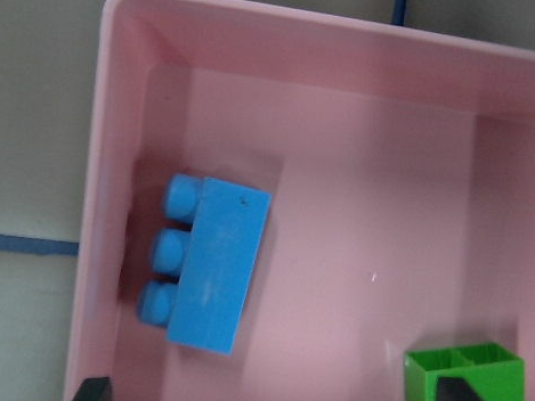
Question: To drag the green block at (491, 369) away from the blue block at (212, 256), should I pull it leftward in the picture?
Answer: No.

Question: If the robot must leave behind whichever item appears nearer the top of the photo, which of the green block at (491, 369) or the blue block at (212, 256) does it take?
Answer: The green block.

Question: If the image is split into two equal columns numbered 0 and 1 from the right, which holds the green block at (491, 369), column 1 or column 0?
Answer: Column 0.

